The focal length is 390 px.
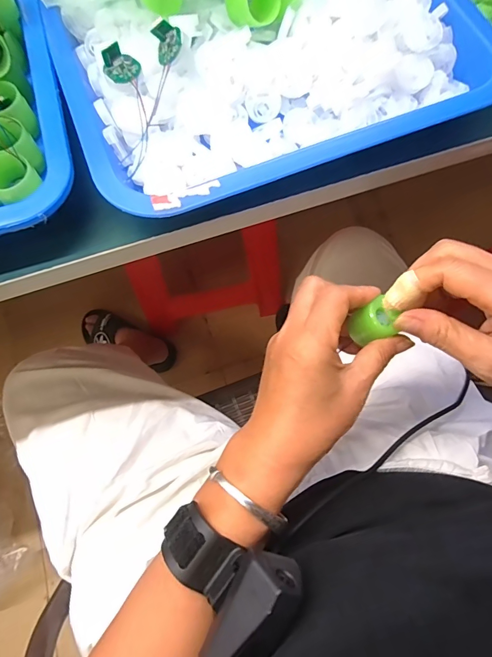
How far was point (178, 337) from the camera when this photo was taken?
1.013m

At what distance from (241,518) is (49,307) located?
119.2 cm

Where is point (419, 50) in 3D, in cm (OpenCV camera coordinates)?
(12.3, -19.7, 27.6)

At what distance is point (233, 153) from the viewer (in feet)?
0.916

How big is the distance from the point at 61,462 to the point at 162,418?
0.397 feet

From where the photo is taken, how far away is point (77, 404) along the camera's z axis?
18.89 inches

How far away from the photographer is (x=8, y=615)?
954 millimetres

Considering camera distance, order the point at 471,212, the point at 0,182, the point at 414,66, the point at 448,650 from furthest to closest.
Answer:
the point at 471,212
the point at 414,66
the point at 0,182
the point at 448,650

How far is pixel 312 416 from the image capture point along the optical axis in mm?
239

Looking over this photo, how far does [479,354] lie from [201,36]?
30.0 centimetres

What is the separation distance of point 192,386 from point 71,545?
568 mm

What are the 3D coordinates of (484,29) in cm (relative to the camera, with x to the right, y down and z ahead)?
(17.0, -21.3, 27.8)

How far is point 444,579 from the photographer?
0.210 m

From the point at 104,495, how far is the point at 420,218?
124.5cm

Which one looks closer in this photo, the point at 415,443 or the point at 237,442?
the point at 237,442

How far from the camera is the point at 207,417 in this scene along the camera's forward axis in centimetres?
50.6

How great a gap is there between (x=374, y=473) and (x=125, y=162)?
31.7cm

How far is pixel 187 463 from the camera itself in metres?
0.445

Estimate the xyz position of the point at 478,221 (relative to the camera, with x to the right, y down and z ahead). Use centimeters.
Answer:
(74.0, -34.0, 123.6)

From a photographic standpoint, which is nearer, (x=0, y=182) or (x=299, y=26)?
(x=0, y=182)

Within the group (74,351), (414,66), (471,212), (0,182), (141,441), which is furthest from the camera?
(471,212)

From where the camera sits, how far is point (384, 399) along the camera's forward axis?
1.375 ft

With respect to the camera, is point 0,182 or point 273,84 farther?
point 273,84
